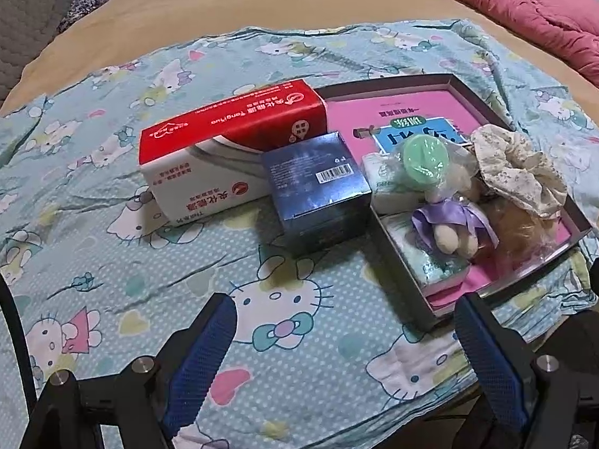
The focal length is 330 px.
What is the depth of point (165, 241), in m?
0.282
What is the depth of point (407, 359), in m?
0.234
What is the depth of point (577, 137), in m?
0.423
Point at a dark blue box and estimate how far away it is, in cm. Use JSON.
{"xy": [317, 191], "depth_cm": 25.2}
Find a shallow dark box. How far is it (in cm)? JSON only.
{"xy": [582, 234], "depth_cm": 28.6}
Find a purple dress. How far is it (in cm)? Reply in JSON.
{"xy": [449, 216], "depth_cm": 24.3}
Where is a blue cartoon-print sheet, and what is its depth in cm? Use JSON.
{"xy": [86, 178], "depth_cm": 31.3}
